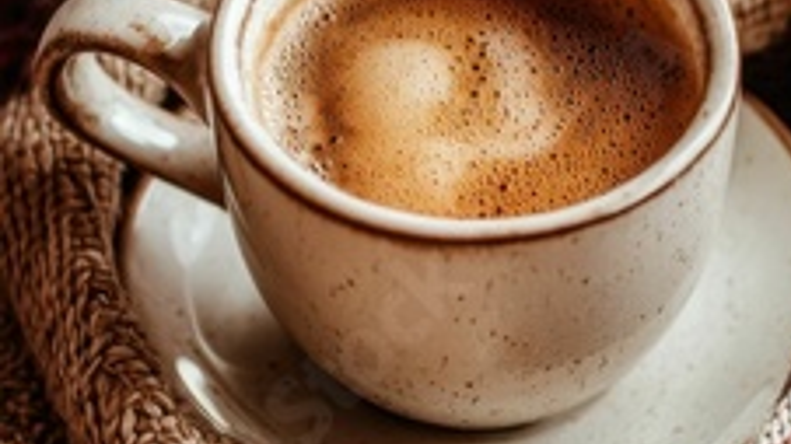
The range from the camera to the saucer rim at (530, 431) is 57 cm.
In this image, the depth of the cup rim at (474, 225) is roughly 52 cm.
The camera sees the espresso coffee at (477, 75) at a depth of 59 cm.
Along the camera's viewing axis, the white ceramic cup at (421, 263) is 53 cm out.
The distance from the camera to the spot at (351, 333) comes out to 55 cm.
The spot at (348, 85) lies at roughly 58 cm from the camera.
